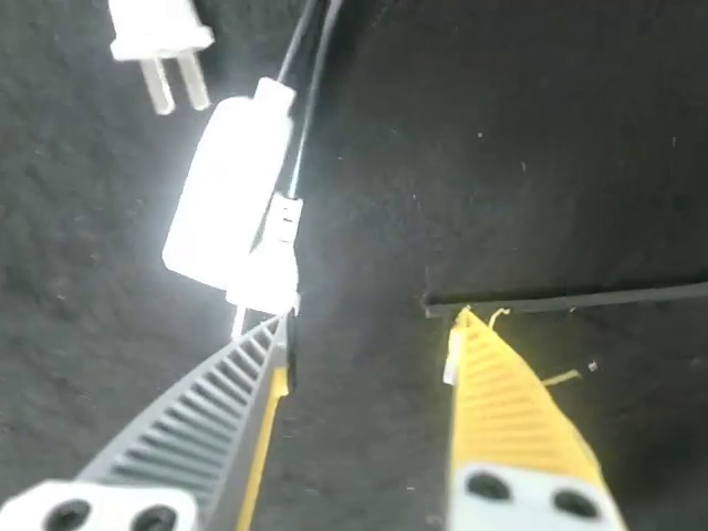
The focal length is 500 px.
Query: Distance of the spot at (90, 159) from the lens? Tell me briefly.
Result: I'd say 0.161 meters.
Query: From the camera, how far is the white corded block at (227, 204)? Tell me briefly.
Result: Approximately 0.132 meters.
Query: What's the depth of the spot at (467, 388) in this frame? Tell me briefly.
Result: About 0.099 meters.
